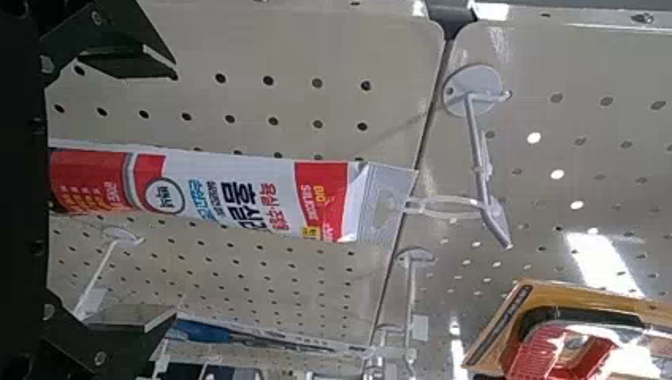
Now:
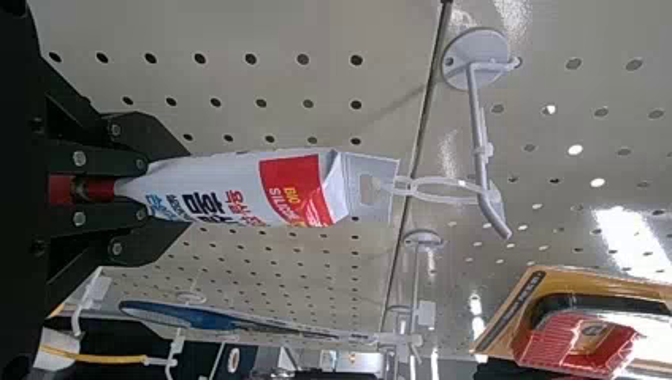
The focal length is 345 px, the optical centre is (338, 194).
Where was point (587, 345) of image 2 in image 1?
[569, 360]
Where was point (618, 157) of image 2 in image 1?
[595, 182]
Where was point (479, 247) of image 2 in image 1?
[468, 265]
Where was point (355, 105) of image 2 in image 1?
[362, 127]
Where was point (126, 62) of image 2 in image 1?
[148, 80]
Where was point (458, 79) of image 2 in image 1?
[457, 107]
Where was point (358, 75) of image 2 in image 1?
[367, 99]
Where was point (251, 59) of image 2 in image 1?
[268, 81]
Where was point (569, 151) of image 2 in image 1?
[552, 175]
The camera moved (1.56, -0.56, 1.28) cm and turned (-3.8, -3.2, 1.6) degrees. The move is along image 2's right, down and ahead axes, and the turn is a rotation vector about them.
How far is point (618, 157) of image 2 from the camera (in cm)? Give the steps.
Match in image 1: (595, 182)
Lens distortion: small
With the camera's turn undone = (595, 182) rotated by (3.8, 3.2, -1.6) degrees = (627, 150)
Parallax in x = 627 - 618 = 9 px, too small to triangulate
Depth by eye ≈ 21.8 cm
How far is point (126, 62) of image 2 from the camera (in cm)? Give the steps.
Match in image 1: (148, 80)
Lens distortion: small
With the camera's turn undone = (148, 80) rotated by (3.8, 3.2, -1.6) degrees = (165, 63)
Parallax in x = 165 - 126 = 39 px
Pixels from centre = 165 - 338 = -173 px
Depth = (focal length · move right - pixels from centre · move ahead) / parallax = (345 · 1.56 - (-173) · 1.28) / 39 = (538.2 - (-221.44)) / 39 = 759.64 / 39 = 19.5 cm
